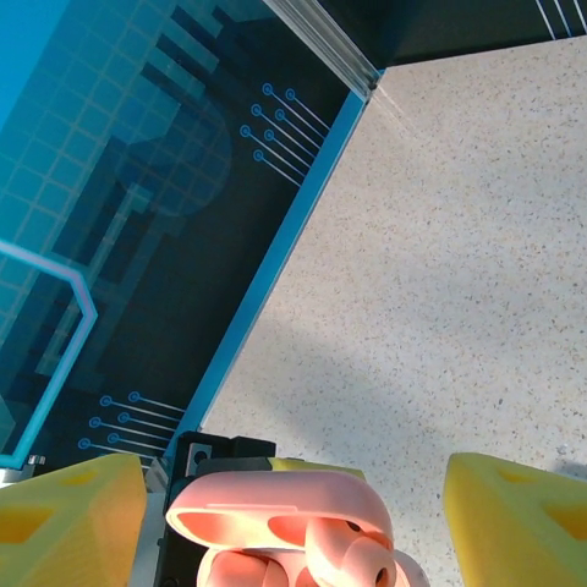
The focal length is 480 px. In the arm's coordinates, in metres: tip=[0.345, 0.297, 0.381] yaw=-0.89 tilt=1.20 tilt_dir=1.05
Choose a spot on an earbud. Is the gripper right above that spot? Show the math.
Earbud: at (345, 557)
Spot straight below the gripper: (351, 491)
Offset right in the image ~ -0.004 m
Offset up in the image ~ -0.012 m
Image right, in the arm's axes = (cos(yaw), sin(yaw)) = (cos(-0.89), sin(-0.89)) = (0.629, -0.777)
Image up, in the arm's axes = (-sin(yaw), cos(yaw)) = (0.777, 0.629)
Move = offset right * image right + offset up * image up = -0.004 * (0.629, -0.777) + (-0.012) * (0.777, 0.629) = (-0.012, -0.004) m
New position = tip + move = (0.345, 0.297) + (-0.012, -0.004) = (0.333, 0.293) m
Distance to move = sqrt((-0.012)**2 + (-0.004)**2) = 0.013 m
Lined up (within 0.02 m)? 0.013 < 0.02, so yes
